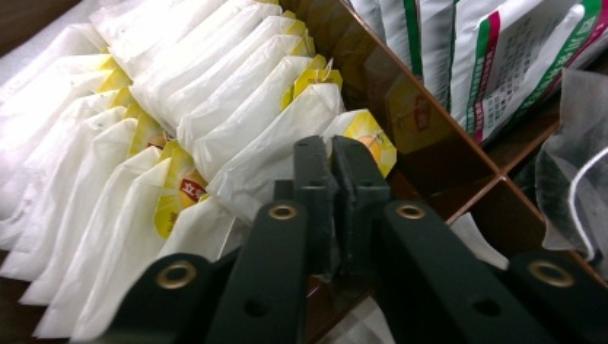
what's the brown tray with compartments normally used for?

Keeping small items sorted.

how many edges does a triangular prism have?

A triangular prism has nine edges.

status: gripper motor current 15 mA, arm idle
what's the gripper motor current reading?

The gripper motor current is 15 mA.

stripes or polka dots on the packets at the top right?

Stripes

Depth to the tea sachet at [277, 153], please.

10.3 centimeters.

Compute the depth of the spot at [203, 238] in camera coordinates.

9.9 centimeters.

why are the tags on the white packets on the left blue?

They're not blue, they're yellow.

